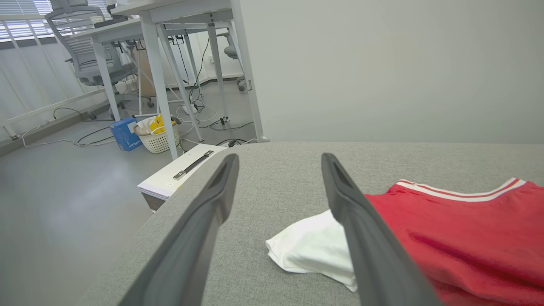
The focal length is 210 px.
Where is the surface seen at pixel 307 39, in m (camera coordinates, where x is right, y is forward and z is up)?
(0.102, 0.571, 0.296)

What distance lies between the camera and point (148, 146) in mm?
1346

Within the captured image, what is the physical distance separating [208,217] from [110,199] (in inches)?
50.13

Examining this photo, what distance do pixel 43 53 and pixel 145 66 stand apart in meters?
1.05

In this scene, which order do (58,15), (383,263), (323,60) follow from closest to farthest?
(383,263) → (323,60) → (58,15)

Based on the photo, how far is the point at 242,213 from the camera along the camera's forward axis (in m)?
0.30

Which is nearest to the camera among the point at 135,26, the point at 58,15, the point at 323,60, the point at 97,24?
the point at 323,60

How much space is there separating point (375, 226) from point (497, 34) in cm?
66.7

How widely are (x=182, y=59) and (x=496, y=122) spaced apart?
2.75 m

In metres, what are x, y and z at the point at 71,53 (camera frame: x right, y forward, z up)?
(-1.909, 1.893, 0.891)

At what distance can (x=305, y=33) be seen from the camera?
0.56 meters

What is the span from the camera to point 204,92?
9.189ft

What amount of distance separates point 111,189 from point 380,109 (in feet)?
4.38

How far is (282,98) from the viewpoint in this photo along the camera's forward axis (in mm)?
687

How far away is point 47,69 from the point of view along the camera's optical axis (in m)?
2.11

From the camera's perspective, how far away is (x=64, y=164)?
1.50m

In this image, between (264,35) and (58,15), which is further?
(58,15)

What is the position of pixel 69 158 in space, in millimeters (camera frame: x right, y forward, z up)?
(-1572, 1562, -101)

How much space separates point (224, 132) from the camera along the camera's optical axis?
5.007ft

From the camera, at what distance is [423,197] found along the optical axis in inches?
10.13

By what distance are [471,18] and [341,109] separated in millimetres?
355

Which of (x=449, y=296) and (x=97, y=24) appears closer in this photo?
(x=449, y=296)
